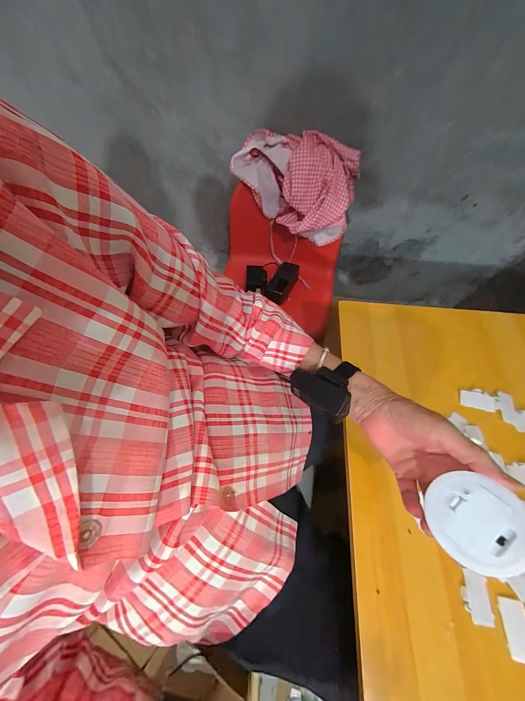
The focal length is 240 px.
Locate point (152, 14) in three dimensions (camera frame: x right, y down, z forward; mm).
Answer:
(-194, -592, 417)

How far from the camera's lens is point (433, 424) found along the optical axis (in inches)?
8.38

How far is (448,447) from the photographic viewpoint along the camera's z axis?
20.7 cm

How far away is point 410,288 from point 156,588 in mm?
1116

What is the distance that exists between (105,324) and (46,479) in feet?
0.27

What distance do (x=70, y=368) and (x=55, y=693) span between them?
0.31m

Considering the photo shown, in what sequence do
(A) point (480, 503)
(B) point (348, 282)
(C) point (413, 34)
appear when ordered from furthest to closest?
(B) point (348, 282)
(C) point (413, 34)
(A) point (480, 503)

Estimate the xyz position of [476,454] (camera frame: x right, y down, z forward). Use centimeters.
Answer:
(17.7, 8.6, 19.5)

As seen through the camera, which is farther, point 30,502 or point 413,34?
point 413,34

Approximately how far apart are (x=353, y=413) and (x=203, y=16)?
0.65 metres

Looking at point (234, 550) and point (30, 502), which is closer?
point (30, 502)

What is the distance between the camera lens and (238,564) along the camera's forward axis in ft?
0.73

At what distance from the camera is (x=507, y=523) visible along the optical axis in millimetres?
178

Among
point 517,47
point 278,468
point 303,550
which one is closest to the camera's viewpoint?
point 278,468

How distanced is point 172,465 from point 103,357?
0.11 m

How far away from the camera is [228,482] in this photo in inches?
8.94

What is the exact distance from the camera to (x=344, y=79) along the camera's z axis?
47.8 centimetres

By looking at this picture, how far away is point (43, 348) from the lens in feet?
0.40

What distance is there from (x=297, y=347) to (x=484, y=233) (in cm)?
81.1

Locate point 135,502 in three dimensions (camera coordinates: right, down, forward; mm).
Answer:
(-82, 98, 152)

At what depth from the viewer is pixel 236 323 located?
0.28m

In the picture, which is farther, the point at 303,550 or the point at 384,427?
the point at 303,550

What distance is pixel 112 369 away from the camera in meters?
0.15
